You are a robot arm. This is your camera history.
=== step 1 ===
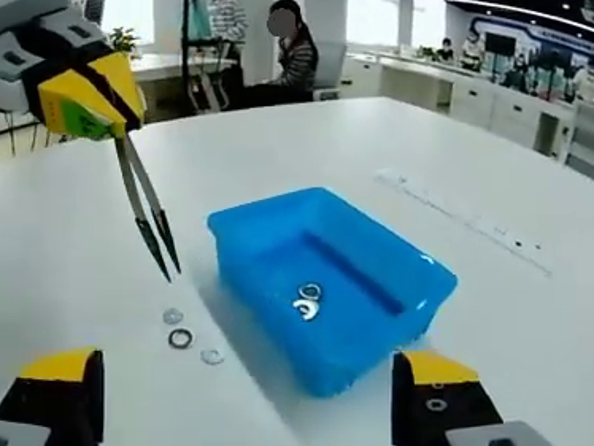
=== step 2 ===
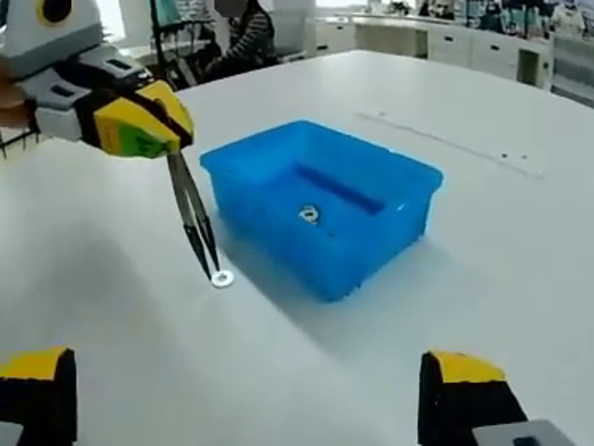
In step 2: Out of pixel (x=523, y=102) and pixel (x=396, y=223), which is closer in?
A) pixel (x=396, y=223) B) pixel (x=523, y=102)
A
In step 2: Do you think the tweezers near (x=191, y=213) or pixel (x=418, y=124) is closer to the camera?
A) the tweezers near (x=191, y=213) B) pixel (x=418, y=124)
A
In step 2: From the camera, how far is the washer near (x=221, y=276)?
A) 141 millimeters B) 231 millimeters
B
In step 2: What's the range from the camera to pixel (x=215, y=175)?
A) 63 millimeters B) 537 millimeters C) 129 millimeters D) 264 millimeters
D
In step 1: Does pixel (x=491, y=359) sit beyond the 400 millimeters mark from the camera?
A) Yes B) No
B
